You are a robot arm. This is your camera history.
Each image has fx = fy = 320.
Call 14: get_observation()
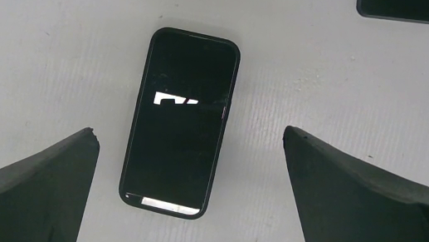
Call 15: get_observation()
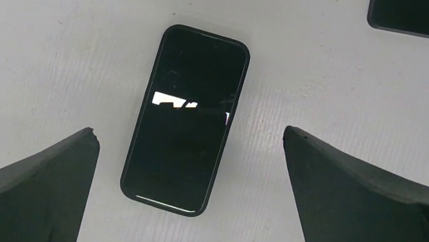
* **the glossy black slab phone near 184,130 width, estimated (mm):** 76
